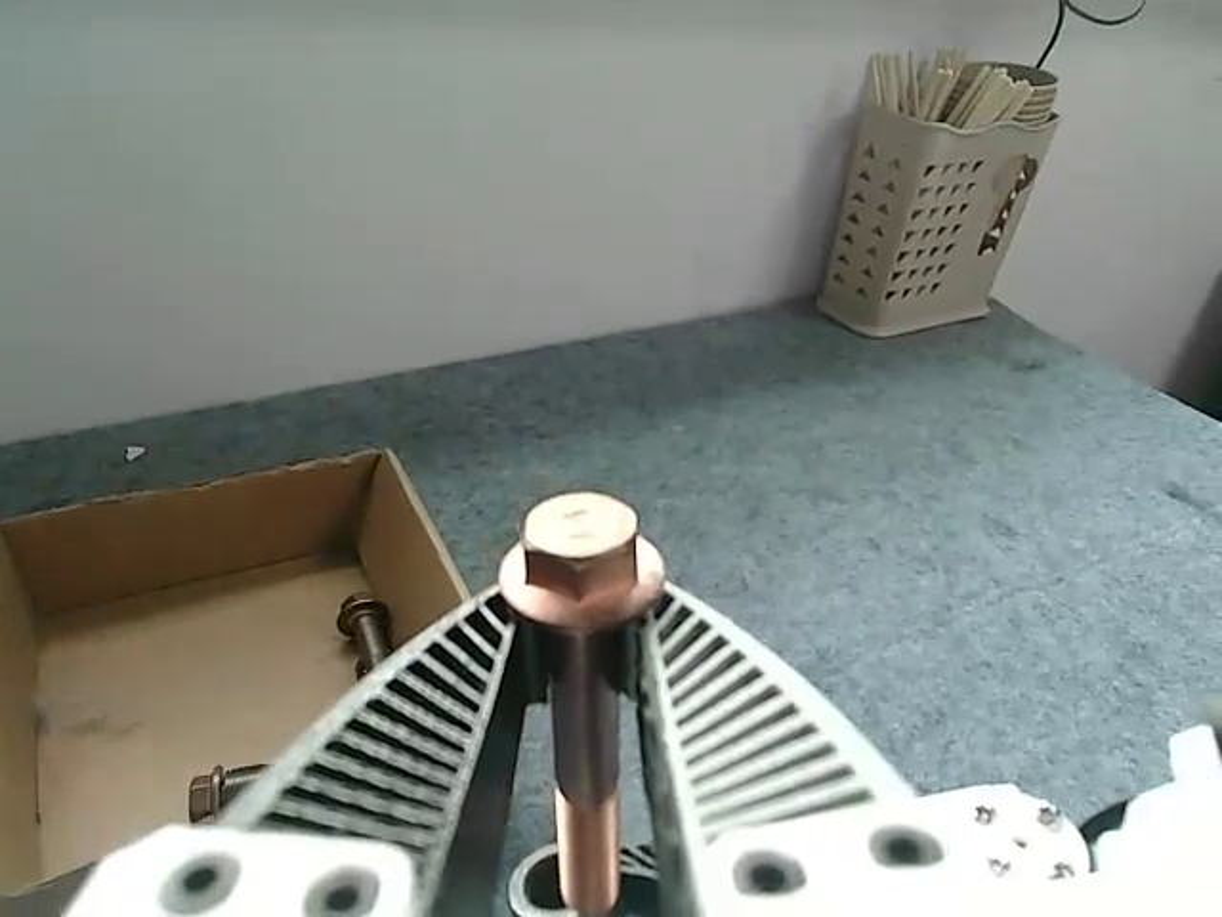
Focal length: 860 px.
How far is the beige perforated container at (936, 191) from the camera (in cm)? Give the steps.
True span ≈ 15.0 cm
Edges: (905, 330), (957, 131)
Span in the image = √((957 - 905)² + (330 - 131)²) = 206 px
Distance from the camera = focal length · true span / span in the image = 860 · 15.0 / 206 = 62.6 cm
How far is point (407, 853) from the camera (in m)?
0.08
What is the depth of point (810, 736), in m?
0.09
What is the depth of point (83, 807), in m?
0.29
